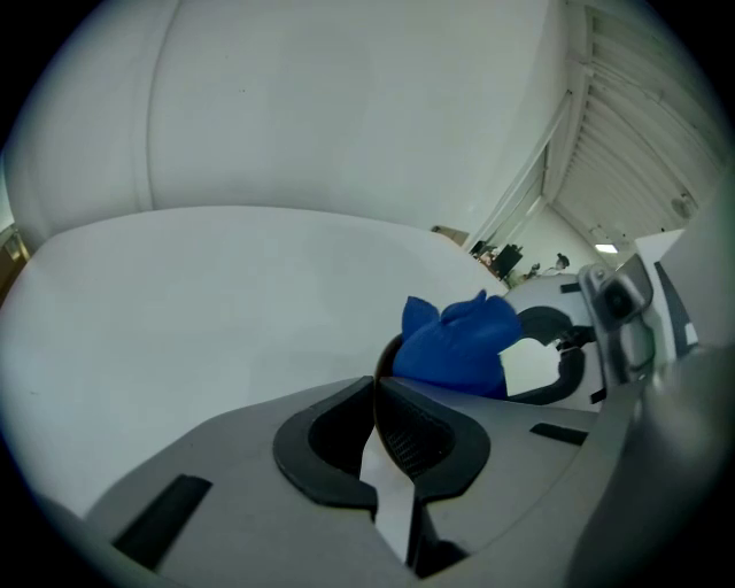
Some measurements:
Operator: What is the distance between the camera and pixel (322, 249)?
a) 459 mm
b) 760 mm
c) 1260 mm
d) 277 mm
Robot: d
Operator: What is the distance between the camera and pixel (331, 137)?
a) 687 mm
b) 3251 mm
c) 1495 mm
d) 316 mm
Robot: d
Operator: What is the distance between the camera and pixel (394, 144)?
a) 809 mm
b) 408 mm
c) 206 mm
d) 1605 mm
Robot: b
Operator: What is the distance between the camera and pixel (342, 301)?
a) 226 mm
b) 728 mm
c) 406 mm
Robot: a
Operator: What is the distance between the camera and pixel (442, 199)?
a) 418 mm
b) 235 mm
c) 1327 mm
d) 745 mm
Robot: d
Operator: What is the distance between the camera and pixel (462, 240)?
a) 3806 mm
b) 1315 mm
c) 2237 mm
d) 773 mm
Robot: b
